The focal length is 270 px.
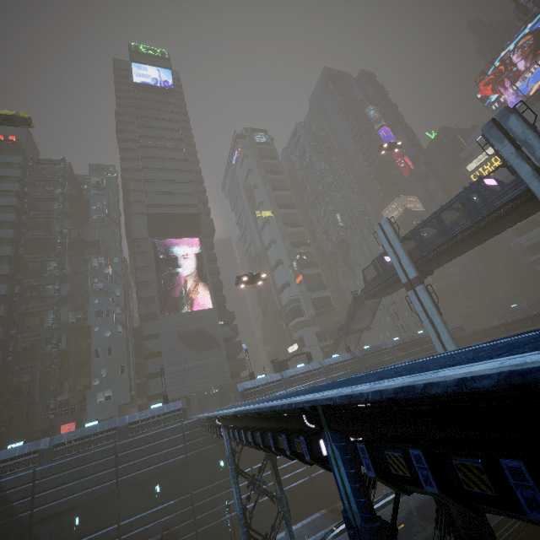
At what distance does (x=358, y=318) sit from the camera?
42.8m

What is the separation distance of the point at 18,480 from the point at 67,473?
3384 mm

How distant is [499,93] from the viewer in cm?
7531

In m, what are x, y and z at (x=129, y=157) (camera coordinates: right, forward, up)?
(-30.60, 58.81, 24.54)

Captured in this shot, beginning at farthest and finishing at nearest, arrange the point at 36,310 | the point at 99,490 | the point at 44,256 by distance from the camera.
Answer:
1. the point at 44,256
2. the point at 36,310
3. the point at 99,490

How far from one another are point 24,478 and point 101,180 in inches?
1864

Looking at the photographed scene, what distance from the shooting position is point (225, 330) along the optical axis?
47938mm

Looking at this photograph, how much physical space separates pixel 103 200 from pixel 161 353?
30.5m

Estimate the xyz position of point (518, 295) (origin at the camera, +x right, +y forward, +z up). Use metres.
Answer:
(72.65, 78.94, -7.52)

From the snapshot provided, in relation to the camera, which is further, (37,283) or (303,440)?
(37,283)

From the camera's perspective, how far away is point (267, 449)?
1027 cm

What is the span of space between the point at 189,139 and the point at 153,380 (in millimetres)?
57380

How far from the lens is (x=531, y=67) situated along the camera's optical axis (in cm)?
6869

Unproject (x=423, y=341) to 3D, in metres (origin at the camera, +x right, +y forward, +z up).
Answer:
(24.99, 44.06, -11.64)

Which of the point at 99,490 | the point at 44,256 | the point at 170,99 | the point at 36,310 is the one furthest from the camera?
the point at 170,99

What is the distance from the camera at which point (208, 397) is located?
39.7m

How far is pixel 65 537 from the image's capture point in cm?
2170

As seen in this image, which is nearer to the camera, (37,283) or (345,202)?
(37,283)

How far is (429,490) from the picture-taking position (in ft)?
12.5

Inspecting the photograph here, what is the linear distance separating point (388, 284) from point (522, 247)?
2750 inches

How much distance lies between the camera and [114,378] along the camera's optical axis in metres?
38.0

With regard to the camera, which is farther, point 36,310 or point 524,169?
point 36,310

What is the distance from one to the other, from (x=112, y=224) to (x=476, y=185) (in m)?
53.0
